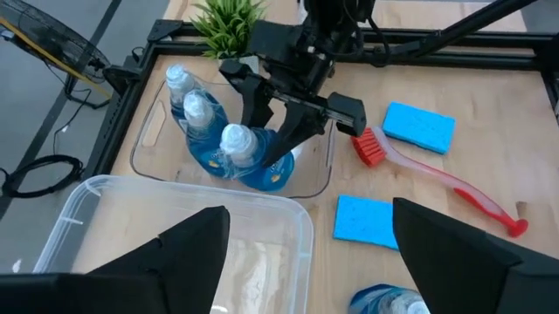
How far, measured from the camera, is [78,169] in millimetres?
1431

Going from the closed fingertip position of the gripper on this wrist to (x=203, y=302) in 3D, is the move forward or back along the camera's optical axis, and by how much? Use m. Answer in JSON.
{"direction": "back", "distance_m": 0.028}

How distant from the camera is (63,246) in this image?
0.28 m

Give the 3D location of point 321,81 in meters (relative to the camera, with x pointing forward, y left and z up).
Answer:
(0.304, -0.043, 0.085)

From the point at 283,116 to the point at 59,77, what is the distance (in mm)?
1910

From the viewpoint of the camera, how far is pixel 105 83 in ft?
5.42

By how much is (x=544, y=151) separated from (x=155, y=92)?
0.67 metres

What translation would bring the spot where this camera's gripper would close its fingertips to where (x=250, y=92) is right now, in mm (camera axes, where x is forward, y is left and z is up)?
(206, 45, 94)

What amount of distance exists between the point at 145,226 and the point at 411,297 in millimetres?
372

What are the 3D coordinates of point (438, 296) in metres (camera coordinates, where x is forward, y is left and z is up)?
(0.080, -0.044, -0.039)

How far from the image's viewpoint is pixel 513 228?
374 millimetres

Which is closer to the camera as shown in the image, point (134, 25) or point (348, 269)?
point (348, 269)

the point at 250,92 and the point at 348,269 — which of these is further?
the point at 348,269

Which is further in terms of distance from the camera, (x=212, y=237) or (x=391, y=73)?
(x=391, y=73)

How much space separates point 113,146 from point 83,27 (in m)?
2.02

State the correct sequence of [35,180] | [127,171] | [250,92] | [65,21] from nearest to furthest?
[250,92]
[127,171]
[35,180]
[65,21]

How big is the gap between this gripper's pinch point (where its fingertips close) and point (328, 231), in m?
0.31

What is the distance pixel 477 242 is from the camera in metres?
0.07

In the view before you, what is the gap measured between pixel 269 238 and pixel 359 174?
0.555 ft

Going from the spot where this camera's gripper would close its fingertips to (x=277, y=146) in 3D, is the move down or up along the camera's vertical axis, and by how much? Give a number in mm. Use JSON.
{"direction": "up", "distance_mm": 34}

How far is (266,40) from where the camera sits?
26.5 cm

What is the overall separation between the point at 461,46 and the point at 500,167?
247mm

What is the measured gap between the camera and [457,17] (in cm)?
57.0

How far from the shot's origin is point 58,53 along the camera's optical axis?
48.30 inches

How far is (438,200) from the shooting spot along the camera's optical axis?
1.358ft

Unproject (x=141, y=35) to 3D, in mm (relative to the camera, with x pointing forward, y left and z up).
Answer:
(1864, 935, 832)

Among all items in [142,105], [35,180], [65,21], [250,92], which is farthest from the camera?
[65,21]
